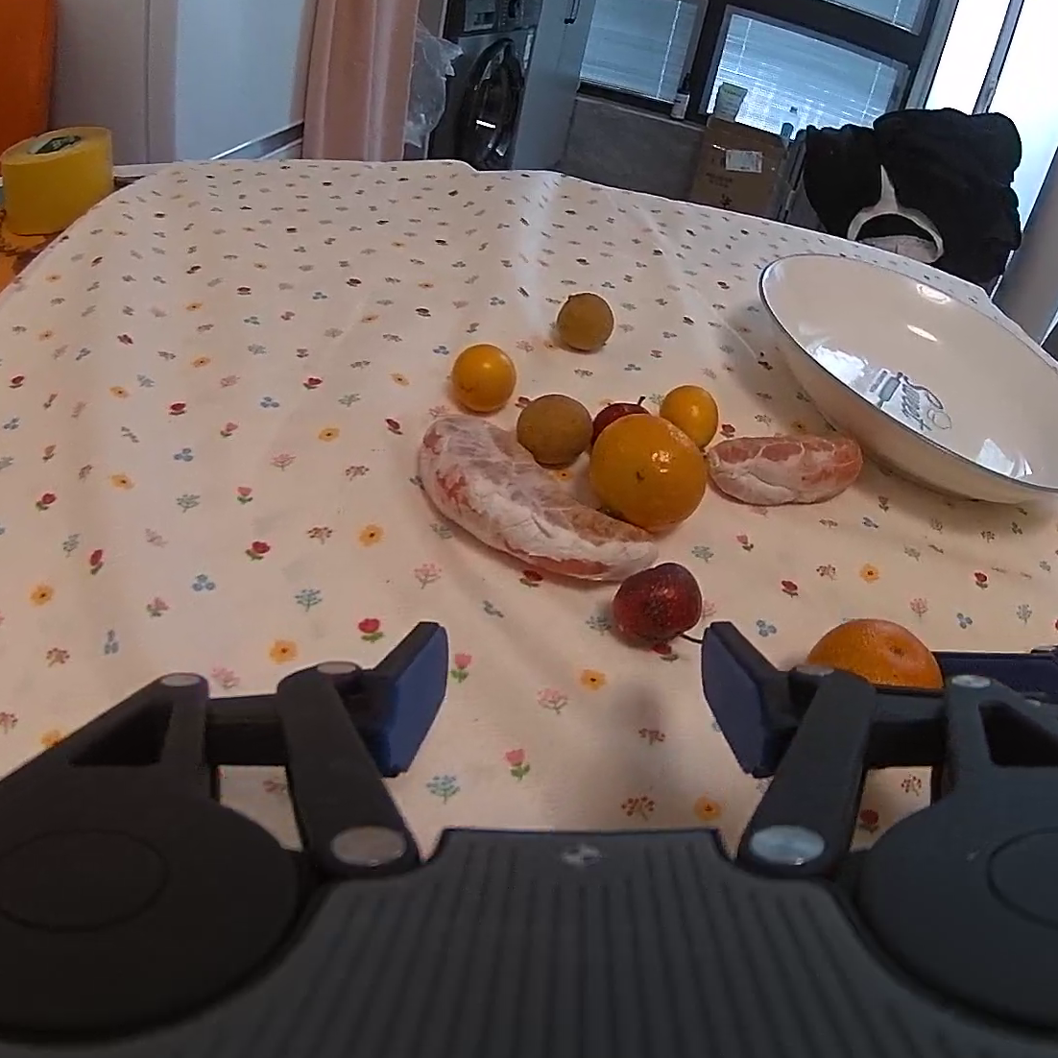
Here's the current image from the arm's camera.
Estimate the distance between the camera and the dark red fruit. Answer in cm.
Answer: 19.4 cm.
Hey, which is nearer the camera, the flowered tablecloth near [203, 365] or the yellow tape roll?
Answer: The flowered tablecloth.
How far should the jaws open to grab the dark red fruit? Answer in cm.
Answer: 2.7 cm.
